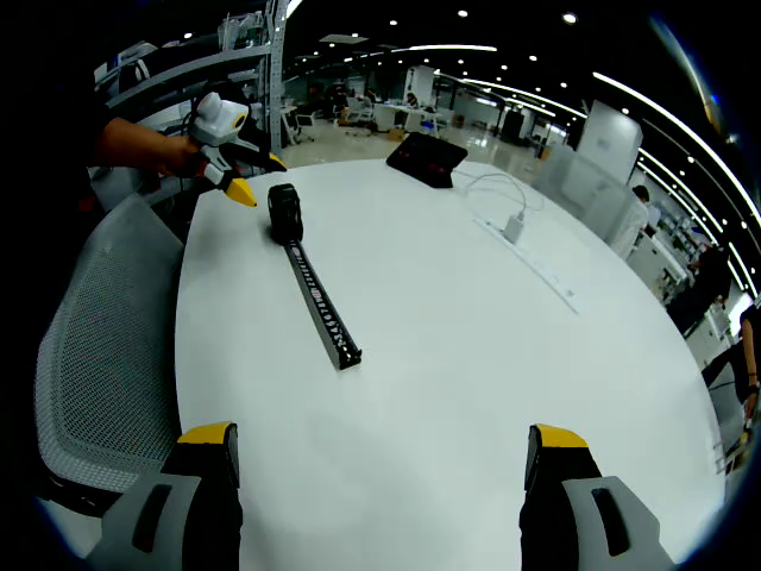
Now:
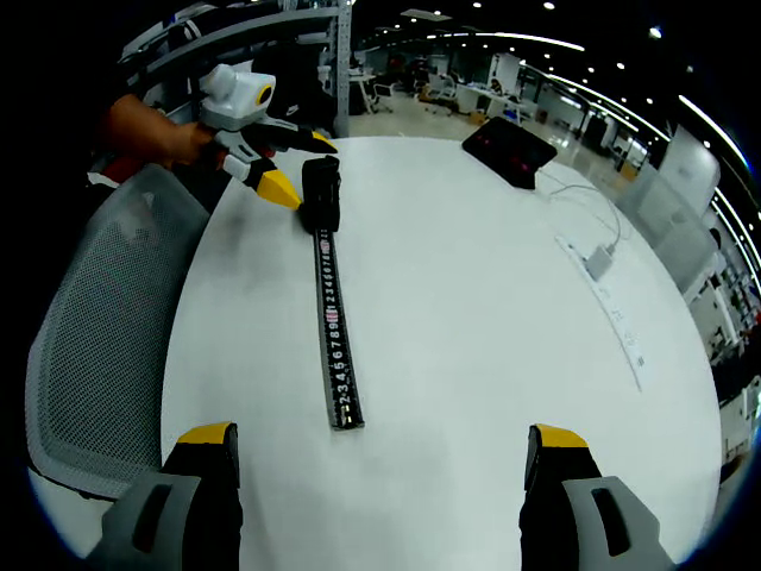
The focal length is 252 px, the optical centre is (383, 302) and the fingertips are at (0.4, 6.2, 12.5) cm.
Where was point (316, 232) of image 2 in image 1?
[286, 243]
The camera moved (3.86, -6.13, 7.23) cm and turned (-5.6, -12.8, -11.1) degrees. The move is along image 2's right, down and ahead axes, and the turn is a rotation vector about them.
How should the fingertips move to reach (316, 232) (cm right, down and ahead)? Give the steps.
Match in image 1: (286, 243)
Lens distortion: too large to triangulate
Estimated depth ≈ 29.9 cm
Right of the camera ≈ -8.3 cm
Down from the camera ≈ -8.7 cm
From the fingertips = (right, down, depth) - fingertips = (-8.3, -8.7, 29.9) - (0.4, 6.2, 12.5) = (-8.7, -14.9, 17.4) cm
Between the fingers? no
